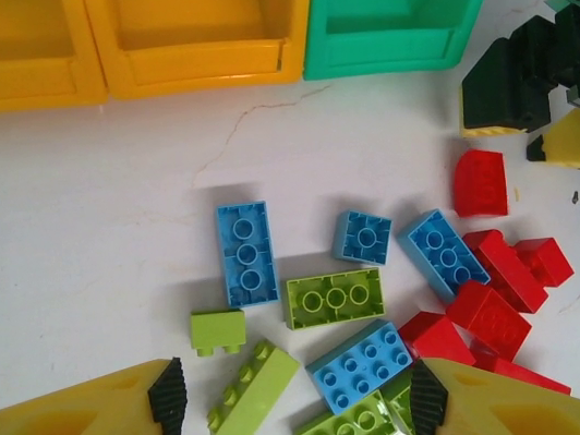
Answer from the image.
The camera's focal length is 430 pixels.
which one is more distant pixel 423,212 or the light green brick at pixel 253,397 pixel 423,212
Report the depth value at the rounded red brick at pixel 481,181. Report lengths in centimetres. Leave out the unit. 30.9
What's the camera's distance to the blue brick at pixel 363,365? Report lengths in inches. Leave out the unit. 10.9
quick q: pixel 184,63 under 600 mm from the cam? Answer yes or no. yes
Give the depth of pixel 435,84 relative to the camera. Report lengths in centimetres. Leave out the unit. 34.0
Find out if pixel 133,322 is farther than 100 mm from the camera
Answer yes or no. yes
